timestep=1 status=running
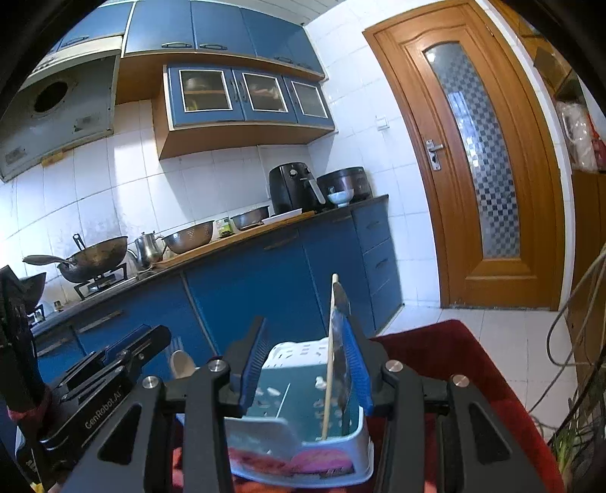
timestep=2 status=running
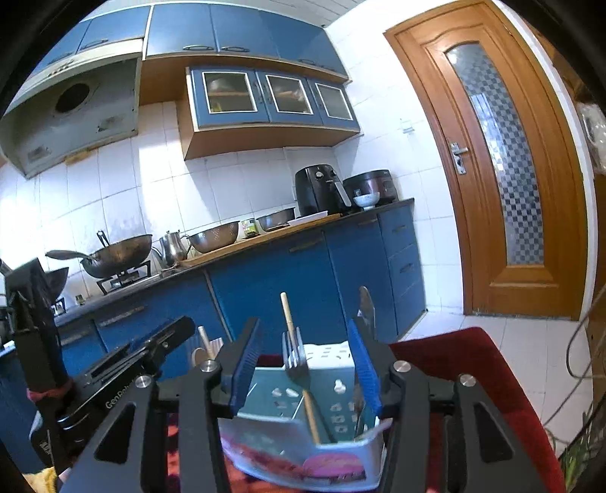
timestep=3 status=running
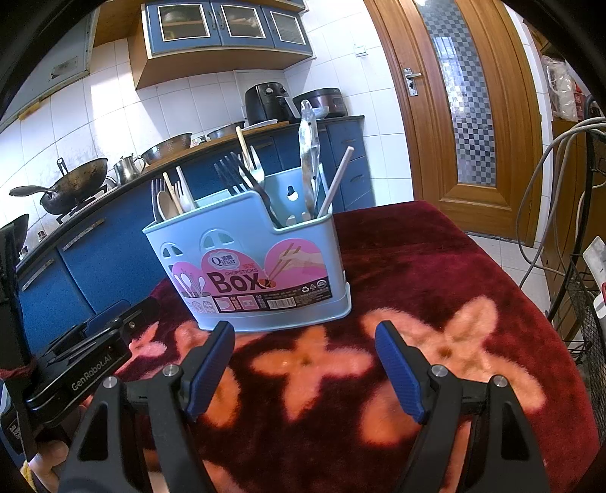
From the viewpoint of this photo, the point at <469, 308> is 18.2 cm away.
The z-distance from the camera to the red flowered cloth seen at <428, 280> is 23.6 cm.
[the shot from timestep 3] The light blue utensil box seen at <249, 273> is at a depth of 20.4 cm.
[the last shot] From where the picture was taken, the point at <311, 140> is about 19.3 cm away.
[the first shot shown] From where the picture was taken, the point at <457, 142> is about 94.6 cm away.
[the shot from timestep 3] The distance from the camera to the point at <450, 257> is 25.6 cm.
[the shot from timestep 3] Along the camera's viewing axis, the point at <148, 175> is 51.7 cm out.
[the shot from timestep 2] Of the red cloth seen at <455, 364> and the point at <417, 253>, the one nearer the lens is the red cloth seen at <455, 364>.
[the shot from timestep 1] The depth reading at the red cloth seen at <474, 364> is 25.8 cm.
